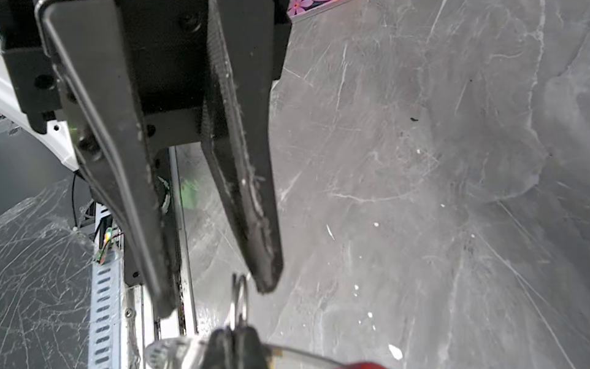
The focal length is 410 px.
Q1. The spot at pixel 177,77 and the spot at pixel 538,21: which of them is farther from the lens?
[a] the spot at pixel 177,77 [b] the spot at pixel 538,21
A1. b

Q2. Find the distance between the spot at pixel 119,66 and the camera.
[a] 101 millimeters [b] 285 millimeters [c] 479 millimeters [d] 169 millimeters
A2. a

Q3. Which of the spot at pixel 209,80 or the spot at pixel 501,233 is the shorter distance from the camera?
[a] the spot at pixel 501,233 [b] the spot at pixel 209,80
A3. b

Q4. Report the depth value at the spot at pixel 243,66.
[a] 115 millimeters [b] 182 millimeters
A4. a

